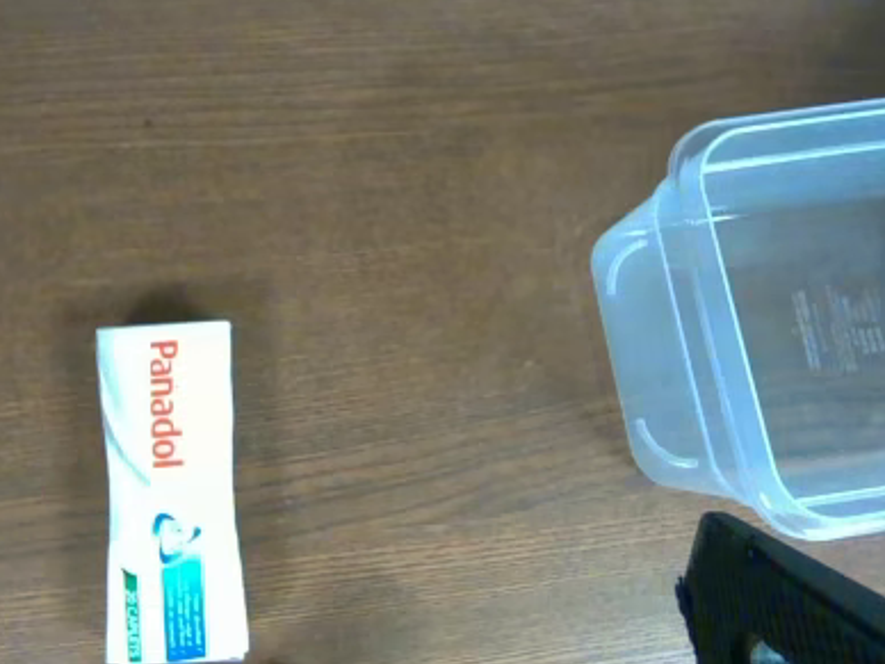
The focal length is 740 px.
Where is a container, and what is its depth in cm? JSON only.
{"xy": [826, 272], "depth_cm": 33.7}
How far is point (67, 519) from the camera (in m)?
0.293
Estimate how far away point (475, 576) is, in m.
0.300
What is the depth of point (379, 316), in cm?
32.0
